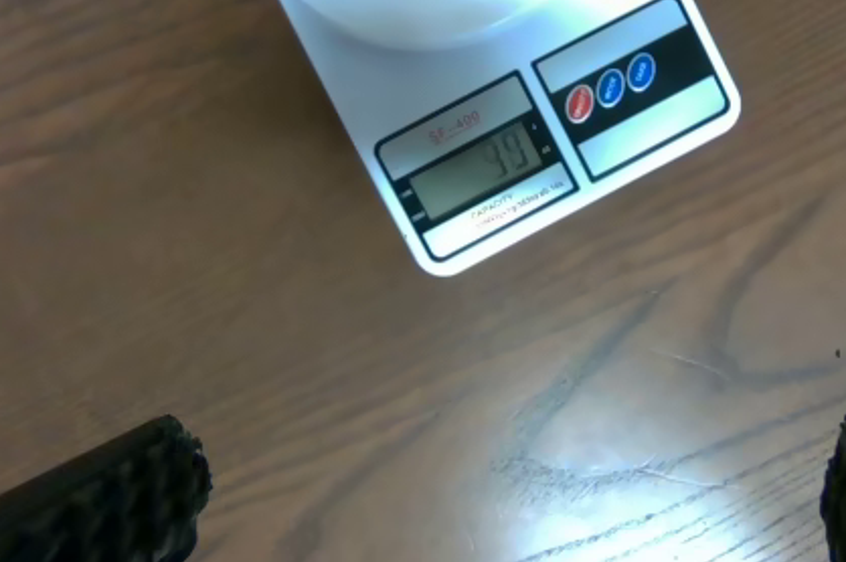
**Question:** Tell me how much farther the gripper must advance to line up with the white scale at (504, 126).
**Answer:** approx. 7.5 inches

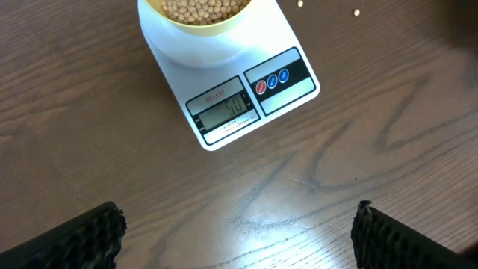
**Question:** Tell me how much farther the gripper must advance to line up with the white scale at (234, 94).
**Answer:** approx. 7.6 inches

